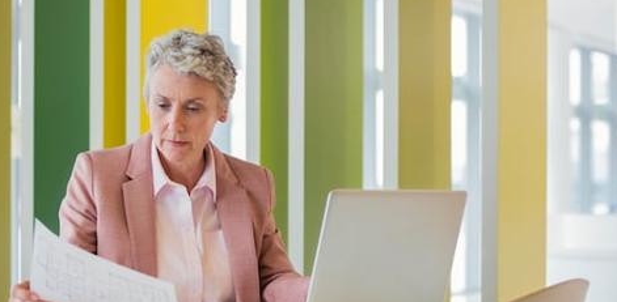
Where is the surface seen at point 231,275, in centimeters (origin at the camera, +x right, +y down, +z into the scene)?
(-18, 29, 278)

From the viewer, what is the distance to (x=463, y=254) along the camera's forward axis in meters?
12.7

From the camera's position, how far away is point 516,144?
403 centimetres

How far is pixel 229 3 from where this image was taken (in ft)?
26.4

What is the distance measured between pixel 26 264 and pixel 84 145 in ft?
1.34

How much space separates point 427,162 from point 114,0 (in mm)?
1131

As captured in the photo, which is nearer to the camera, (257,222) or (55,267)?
(55,267)

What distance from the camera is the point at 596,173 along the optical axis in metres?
14.7

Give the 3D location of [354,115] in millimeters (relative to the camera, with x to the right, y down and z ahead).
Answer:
(153, -118, 4037)

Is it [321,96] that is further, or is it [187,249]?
[321,96]

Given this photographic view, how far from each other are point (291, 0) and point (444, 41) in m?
0.56

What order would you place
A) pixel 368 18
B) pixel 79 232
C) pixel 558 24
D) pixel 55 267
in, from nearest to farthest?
pixel 55 267
pixel 79 232
pixel 368 18
pixel 558 24

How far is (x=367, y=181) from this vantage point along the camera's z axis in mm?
10232

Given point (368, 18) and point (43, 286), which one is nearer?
point (43, 286)

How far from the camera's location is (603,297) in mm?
6650

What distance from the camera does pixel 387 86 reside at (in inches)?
150

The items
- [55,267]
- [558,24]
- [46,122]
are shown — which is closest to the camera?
[55,267]

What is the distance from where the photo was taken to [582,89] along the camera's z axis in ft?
46.6

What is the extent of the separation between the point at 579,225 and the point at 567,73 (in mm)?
6768

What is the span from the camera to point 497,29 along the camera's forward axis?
152 inches

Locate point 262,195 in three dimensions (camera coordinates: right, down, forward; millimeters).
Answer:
(-110, 107, 2897)

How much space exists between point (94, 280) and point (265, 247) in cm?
71

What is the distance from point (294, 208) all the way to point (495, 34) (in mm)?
844
